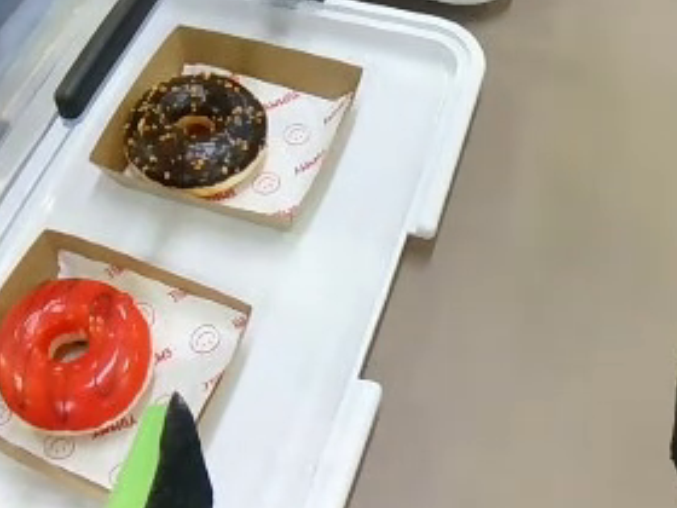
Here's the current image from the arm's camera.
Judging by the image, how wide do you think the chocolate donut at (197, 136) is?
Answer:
roughly 3.5 in
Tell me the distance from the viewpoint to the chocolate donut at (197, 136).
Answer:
roughly 21.3 in
